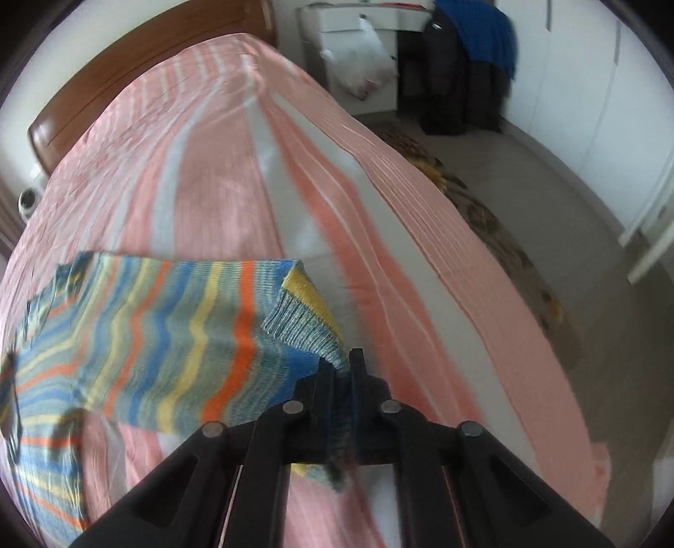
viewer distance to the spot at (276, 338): 12.6 cm
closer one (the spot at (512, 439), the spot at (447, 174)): The spot at (512, 439)
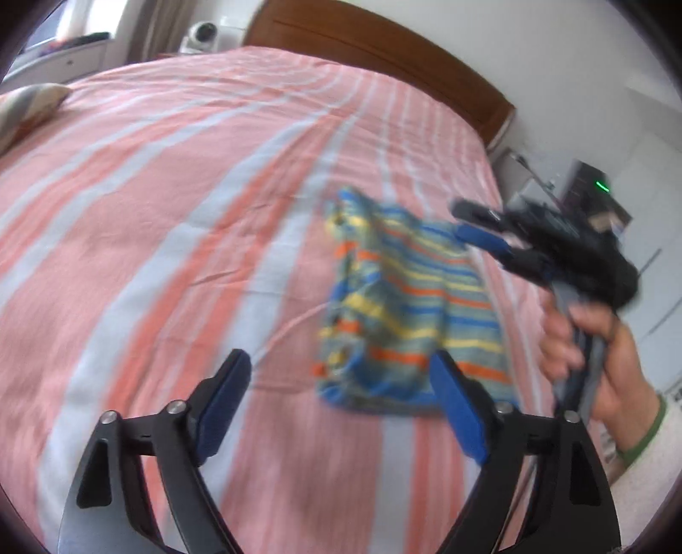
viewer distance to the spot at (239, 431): 12.9 cm
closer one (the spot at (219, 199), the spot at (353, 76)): The spot at (219, 199)
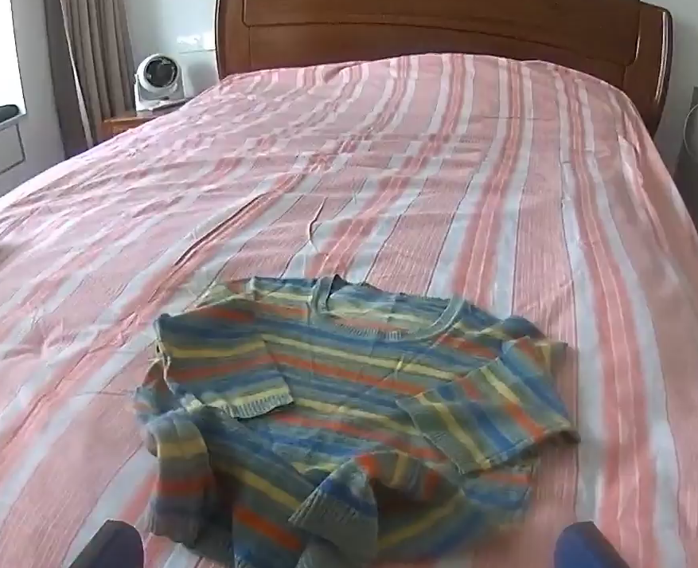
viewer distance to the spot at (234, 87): 90.4 cm
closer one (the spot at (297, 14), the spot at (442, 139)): The spot at (442, 139)
